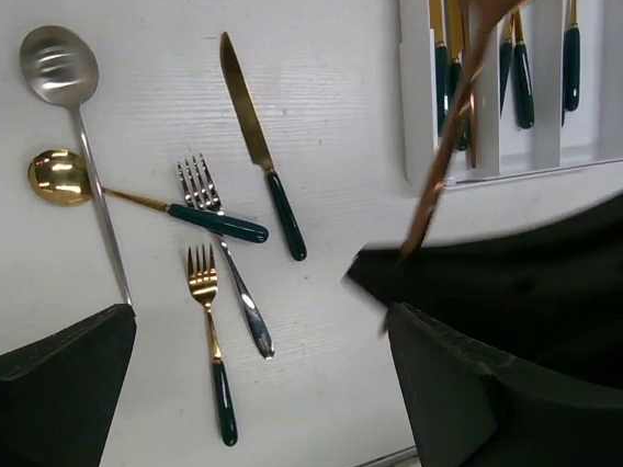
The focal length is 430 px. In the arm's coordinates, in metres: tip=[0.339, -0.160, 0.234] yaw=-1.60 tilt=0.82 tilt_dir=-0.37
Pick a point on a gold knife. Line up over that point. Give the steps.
Gold knife: at (248, 122)
Spot straight below the gripper: (180, 253)
Gap right in the picture ≈ 0.058 m
Gap up in the picture ≈ 0.108 m
Picture right, in the arm's axes = (cos(yaw), sin(yaw)) = (cos(-1.60), sin(-1.60)) = (-0.029, -1.000)
Picture up, in the arm's axes = (-sin(yaw), cos(yaw)) = (1.000, -0.029)
Move = gap right · picture right + gap up · picture up = 0.058 · (-0.029, -1.000) + 0.108 · (1.000, -0.029) = (0.106, -0.061) m
Target = tip + move = (0.339, -0.160) + (0.106, -0.061) = (0.445, -0.221) m
Length of the move = √(0.106² + (-0.061)²) = 0.122 m
Lined up to begin with (within 0.02 m)? 0.122 ≥ 0.02, so no
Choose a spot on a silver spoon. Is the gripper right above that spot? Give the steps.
Silver spoon: at (58, 63)
Spot straight below the gripper: (180, 253)
Gap right in the picture ≈ -0.080 m
Gap up in the picture ≈ 0.136 m
Picture right, in the arm's axes = (cos(yaw), sin(yaw)) = (cos(-1.60), sin(-1.60)) = (-0.029, -1.000)
Picture up, in the arm's axes = (-sin(yaw), cos(yaw)) = (1.000, -0.029)
Move = gap right · picture right + gap up · picture up = -0.080 · (-0.029, -1.000) + 0.136 · (1.000, -0.029) = (0.138, 0.076) m
Target = tip + move = (0.339, -0.160) + (0.138, 0.076) = (0.477, -0.084) m
Length of the move = √(0.138² + 0.076²) = 0.158 m
Lined up (within 0.02 m)? 0.158 ≥ 0.02, so no
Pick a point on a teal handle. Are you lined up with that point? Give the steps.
Teal handle: at (241, 229)
Spot straight below the gripper: (180, 253)
Gap right in the picture ≈ 0.048 m
Gap up in the picture ≈ 0.019 m
Picture right, in the arm's axes = (cos(yaw), sin(yaw)) = (cos(-1.60), sin(-1.60)) = (-0.029, -1.000)
Picture up, in the arm's axes = (-sin(yaw), cos(yaw)) = (1.000, -0.029)
Move = gap right · picture right + gap up · picture up = 0.048 · (-0.029, -1.000) + 0.019 · (1.000, -0.029) = (0.018, -0.049) m
Target = tip + move = (0.339, -0.160) + (0.018, -0.049) = (0.357, -0.209) m
Length of the move = √(0.018² + (-0.049)²) = 0.052 m
Lined up (within 0.02 m)? 0.052 ≥ 0.02, so no
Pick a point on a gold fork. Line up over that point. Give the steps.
Gold fork: at (202, 276)
Spot straight below the gripper: (180, 253)
Gap right in the picture ≈ 0.018 m
Gap up in the picture ≈ -0.019 m
Picture right, in the arm's axes = (cos(yaw), sin(yaw)) = (cos(-1.60), sin(-1.60)) = (-0.029, -1.000)
Picture up, in the arm's axes = (-sin(yaw), cos(yaw)) = (1.000, -0.029)
Move = gap right · picture right + gap up · picture up = 0.018 · (-0.029, -1.000) + (-0.019) · (1.000, -0.029) = (-0.020, -0.017) m
Target = tip + move = (0.339, -0.160) + (-0.020, -0.017) = (0.319, -0.177) m
Length of the move = √((-0.020)² + (-0.017)²) = 0.026 m
Lined up to begin with (within 0.02 m)? 0.026 ≥ 0.02, so no
